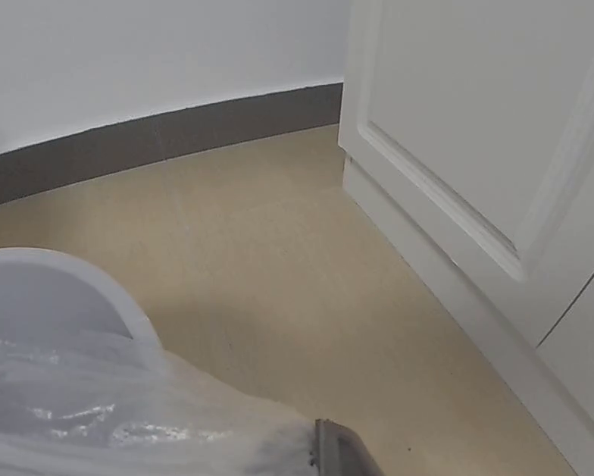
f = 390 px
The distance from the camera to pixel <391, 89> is 16.9 in.
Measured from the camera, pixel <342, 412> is 15.1 in away.
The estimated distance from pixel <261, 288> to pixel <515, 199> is 12.4 in.
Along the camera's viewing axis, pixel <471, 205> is 14.5 in out.
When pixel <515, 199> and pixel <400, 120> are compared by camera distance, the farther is pixel <400, 120>.
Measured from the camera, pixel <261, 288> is 19.6 in away.
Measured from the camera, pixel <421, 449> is 13.9 in away.
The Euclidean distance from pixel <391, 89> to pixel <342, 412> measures 14.2 in.
